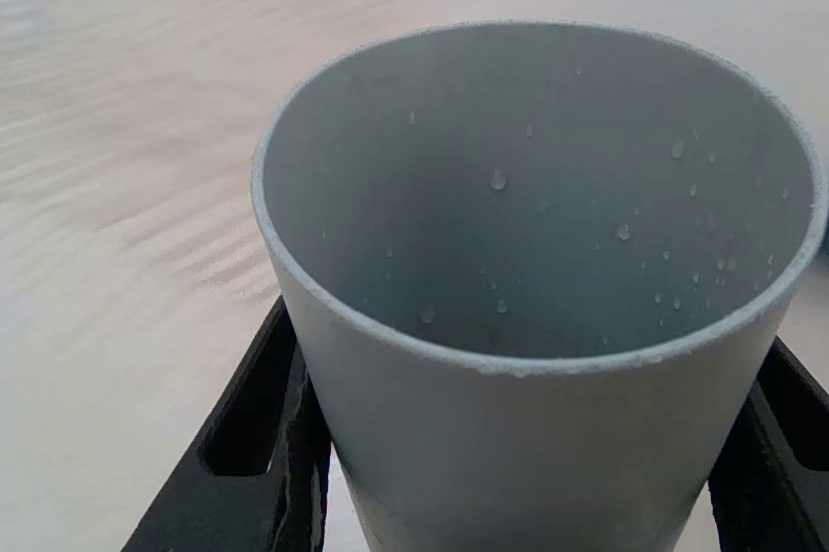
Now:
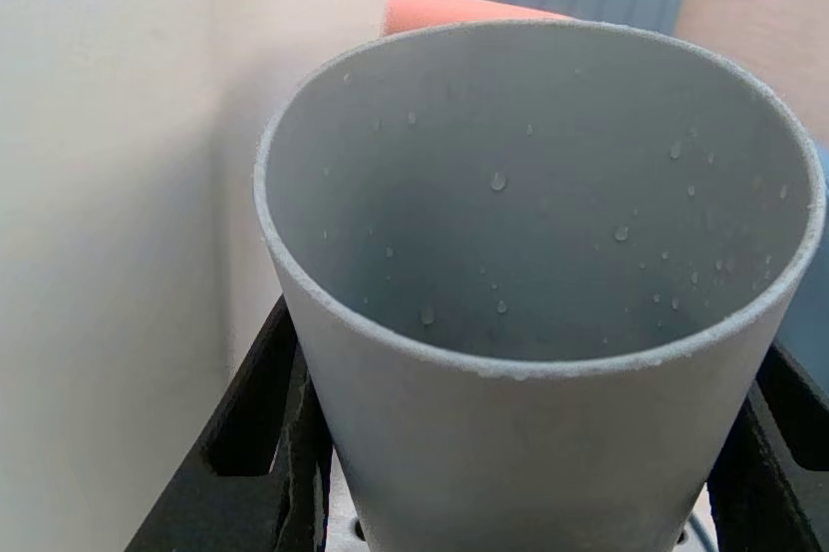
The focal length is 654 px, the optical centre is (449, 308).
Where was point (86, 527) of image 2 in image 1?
[828, 54]
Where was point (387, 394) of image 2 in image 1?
on the gripper
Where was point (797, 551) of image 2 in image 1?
on the gripper
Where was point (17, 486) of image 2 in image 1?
out of view
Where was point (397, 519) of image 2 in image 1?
on the gripper
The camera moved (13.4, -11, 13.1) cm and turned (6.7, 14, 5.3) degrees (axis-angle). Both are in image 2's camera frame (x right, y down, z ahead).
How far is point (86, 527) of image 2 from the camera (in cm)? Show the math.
Same point in image 1: (828, 54)
Lens distortion: small
Corrected for the turn = (828, 54) rotated by (-6.7, -14, -5.3) degrees = (611, 136)
Parallax in x = 611 − 86 = 525 px
Pixels from centre = 611 − 449 = 162 px
Depth = (focal length × move right − pixels from centre × move ahead) / parallax = (654 × 13.4 − 162 × 13.1) / 525 = (8763.6 − 2122.2) / 525 = 6641.4 / 525 = 12.7 cm
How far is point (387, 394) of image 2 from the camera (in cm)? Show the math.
Same point in image 1: it moves with the camera, so can't triangulate
Depth ≈ 7.5 cm
